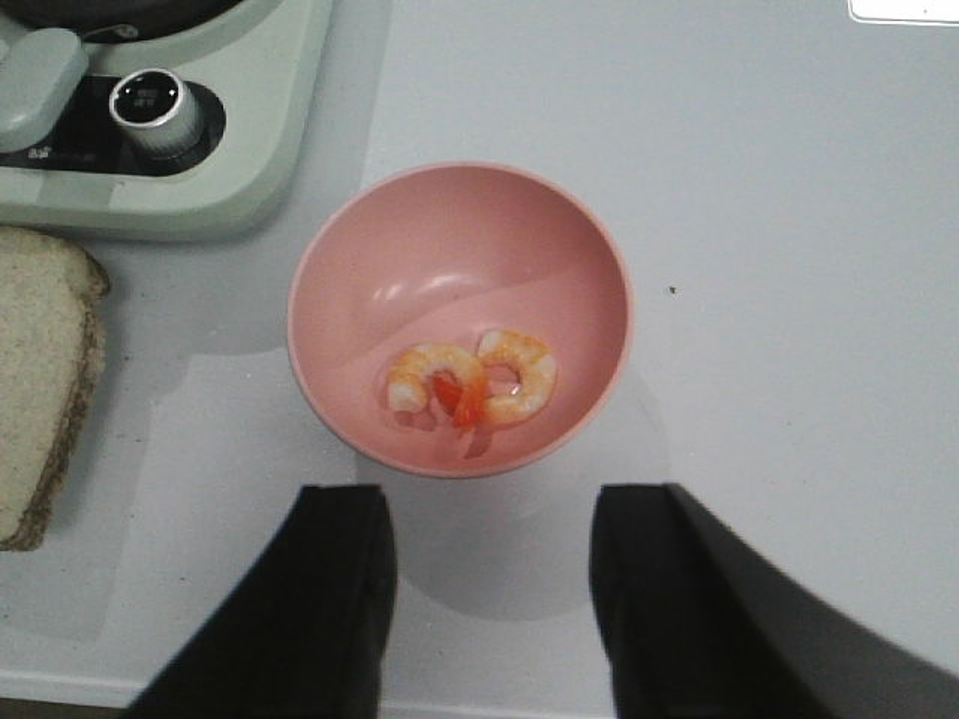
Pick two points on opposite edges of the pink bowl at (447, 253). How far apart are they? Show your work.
Actual span ≈ 13.3 cm
Opposite edges: (288, 320), (631, 320)
Apparent span = 631 − 288 = 343 px
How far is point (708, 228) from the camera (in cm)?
36.5
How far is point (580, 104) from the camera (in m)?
0.397
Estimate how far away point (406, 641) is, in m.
0.298
